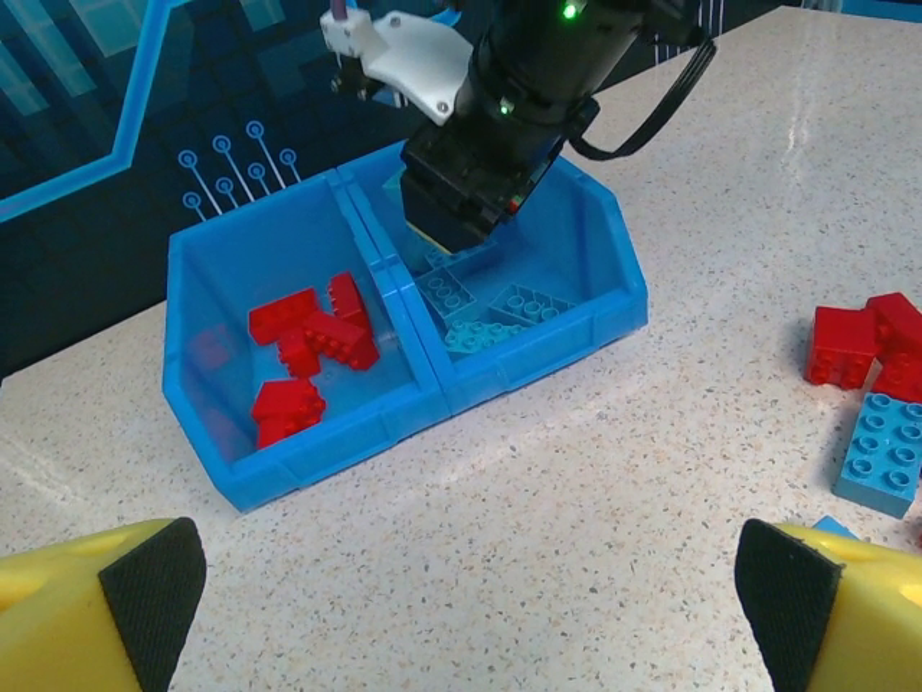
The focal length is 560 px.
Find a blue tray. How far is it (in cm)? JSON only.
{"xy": [558, 277], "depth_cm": 48.0}
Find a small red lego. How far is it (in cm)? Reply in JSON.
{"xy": [347, 302], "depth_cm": 47.9}
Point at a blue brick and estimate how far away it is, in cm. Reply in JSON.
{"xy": [879, 479], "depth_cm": 28.7}
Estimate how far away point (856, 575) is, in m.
0.07
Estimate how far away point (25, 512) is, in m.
0.44
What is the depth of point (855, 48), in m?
0.66
